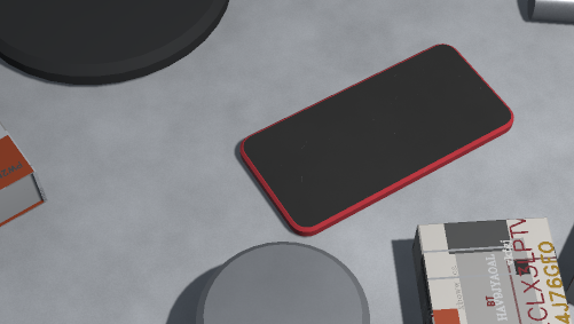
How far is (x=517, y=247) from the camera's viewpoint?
1.647ft

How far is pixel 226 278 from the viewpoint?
19.12 inches

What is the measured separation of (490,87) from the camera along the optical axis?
58.8 centimetres

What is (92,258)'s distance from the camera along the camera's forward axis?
0.532 metres

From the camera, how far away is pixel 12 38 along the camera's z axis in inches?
23.45

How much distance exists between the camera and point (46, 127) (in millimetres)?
581

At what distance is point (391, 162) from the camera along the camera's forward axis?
0.557m

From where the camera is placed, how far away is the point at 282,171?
21.79 inches

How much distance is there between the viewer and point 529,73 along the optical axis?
604 mm
